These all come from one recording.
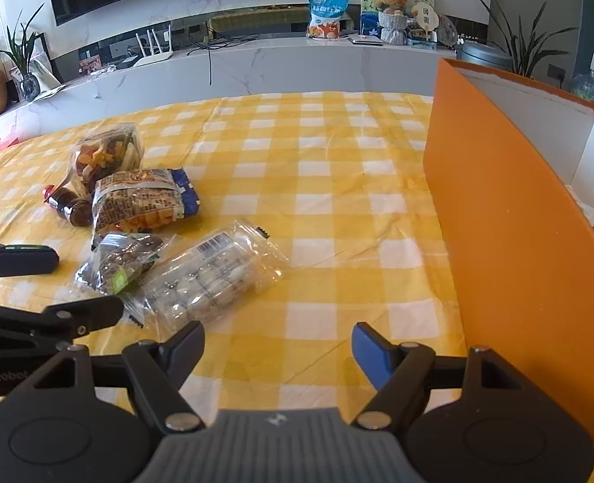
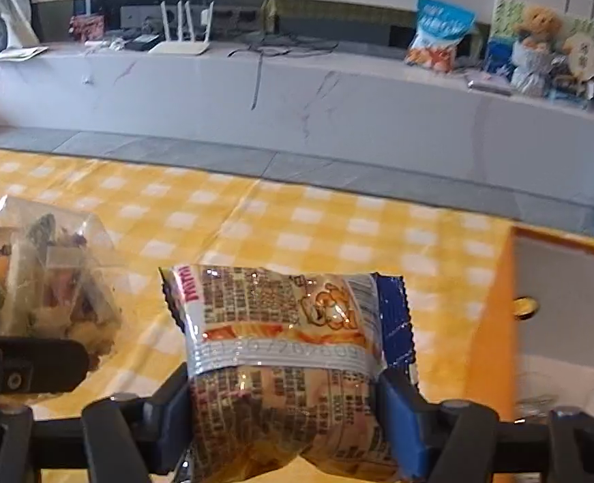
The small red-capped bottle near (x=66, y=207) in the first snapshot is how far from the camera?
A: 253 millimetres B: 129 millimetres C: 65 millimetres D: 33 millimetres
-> A: 253 millimetres
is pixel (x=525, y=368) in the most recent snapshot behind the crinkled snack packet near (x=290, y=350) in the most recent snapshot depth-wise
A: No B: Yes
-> B: Yes
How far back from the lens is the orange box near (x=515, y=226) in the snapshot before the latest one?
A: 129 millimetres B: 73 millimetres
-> A: 129 millimetres
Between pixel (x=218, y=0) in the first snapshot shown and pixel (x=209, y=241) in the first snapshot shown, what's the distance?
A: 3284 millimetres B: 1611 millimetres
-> B: 1611 millimetres
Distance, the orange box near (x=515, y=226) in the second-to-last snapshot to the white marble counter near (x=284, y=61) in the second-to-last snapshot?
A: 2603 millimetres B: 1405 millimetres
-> B: 1405 millimetres
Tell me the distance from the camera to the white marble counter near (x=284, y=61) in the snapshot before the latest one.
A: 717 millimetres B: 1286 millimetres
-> B: 1286 millimetres
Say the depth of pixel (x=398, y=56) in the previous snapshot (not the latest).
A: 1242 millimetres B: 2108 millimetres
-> A: 1242 millimetres
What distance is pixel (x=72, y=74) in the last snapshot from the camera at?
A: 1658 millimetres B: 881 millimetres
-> A: 1658 millimetres
